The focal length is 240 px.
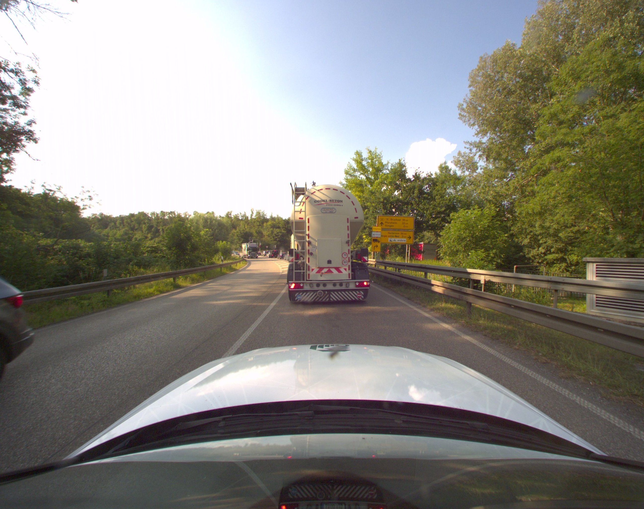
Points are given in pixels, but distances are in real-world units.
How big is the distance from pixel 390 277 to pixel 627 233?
797cm

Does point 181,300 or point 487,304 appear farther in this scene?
point 181,300

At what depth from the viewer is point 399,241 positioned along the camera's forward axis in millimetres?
17694

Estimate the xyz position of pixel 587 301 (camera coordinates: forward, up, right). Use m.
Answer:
(6.73, -1.32, 7.30)

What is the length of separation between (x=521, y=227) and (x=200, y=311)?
1036 inches

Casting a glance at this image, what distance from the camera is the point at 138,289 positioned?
9030 mm

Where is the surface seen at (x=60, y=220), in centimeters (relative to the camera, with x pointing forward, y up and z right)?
(1702, 229, -1880)

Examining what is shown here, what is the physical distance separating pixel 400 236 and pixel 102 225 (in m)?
22.3

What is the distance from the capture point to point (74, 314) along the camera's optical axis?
3.73 m

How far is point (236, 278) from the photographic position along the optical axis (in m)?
15.4

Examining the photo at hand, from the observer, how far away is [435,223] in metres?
22.8

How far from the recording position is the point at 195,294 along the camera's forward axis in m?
9.50

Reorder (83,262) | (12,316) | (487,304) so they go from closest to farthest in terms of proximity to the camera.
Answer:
(12,316) → (487,304) → (83,262)

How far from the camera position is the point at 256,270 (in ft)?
75.6

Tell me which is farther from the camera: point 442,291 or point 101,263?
point 101,263

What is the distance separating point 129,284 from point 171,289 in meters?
2.28

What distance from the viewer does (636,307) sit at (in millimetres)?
6041

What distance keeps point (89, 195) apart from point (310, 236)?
803 inches

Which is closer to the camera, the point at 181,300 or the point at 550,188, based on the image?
the point at 181,300

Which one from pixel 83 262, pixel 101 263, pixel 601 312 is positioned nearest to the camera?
pixel 601 312

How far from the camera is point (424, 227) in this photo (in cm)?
2312

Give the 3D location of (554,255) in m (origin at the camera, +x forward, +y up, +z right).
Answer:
(20.02, -0.21, 18.93)

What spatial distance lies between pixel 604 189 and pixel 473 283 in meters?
5.09
